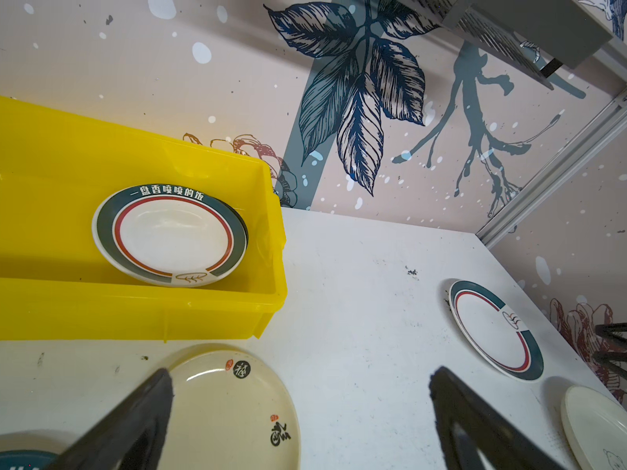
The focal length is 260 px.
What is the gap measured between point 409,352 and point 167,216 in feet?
1.29

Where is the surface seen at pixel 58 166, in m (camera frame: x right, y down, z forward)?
(-0.344, -0.087, 0.336)

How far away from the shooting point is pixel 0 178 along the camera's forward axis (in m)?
0.32

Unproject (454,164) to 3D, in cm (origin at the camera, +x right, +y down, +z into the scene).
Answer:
(31.3, -14.8, 60.5)

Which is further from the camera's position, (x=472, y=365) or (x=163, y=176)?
(x=472, y=365)

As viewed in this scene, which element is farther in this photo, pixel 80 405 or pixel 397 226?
pixel 397 226

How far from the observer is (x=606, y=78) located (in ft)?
1.76

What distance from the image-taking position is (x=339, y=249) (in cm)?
49.9

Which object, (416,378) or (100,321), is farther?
(416,378)

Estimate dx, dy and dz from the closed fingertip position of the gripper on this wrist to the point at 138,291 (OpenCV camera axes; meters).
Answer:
(-0.136, -0.007, 0.112)

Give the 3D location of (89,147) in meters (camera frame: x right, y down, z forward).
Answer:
(-0.297, -0.108, 0.332)

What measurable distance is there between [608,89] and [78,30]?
90.9 centimetres

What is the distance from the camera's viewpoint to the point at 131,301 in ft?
0.67

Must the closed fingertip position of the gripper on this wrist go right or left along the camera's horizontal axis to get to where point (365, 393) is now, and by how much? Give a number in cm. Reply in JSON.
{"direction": "right", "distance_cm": 6.9}

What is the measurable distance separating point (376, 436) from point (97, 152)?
480mm

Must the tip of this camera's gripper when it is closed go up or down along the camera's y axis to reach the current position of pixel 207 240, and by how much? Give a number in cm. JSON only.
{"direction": "up", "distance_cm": 4.2}

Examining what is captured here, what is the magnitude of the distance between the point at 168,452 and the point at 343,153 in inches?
18.22

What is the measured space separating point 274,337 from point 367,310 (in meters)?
0.16

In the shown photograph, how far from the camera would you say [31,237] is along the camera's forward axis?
285 millimetres

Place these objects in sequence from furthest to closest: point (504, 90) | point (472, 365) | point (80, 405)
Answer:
1. point (504, 90)
2. point (472, 365)
3. point (80, 405)

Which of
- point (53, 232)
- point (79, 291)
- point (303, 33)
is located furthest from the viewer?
point (303, 33)

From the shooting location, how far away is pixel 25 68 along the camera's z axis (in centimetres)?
29.3

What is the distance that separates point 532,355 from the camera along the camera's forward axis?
49.3 centimetres

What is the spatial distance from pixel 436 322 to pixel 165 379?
47.2 centimetres

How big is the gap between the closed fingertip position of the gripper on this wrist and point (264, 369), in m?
0.22

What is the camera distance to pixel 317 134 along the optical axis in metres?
0.47

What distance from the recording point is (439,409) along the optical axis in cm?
9.3
